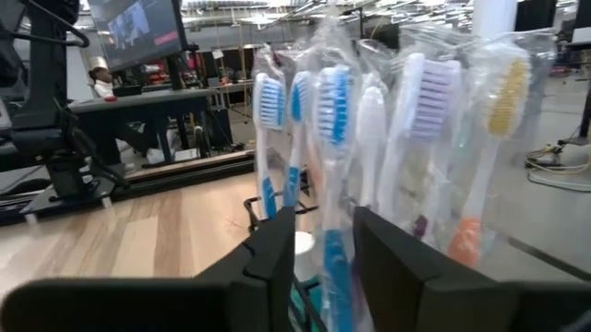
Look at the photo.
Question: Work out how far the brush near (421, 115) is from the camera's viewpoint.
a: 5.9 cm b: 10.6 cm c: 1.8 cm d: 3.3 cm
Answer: b

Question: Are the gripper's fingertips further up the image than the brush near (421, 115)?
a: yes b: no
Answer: b

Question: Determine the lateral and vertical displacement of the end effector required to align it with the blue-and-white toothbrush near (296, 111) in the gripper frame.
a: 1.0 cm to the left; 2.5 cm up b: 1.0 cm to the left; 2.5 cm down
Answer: a

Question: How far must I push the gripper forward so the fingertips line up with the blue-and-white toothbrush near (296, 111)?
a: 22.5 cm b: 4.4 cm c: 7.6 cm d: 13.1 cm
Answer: c

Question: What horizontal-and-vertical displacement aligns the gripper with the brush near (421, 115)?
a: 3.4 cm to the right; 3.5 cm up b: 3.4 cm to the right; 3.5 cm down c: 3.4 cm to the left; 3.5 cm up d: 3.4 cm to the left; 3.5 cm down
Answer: a

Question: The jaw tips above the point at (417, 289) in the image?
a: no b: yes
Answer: b

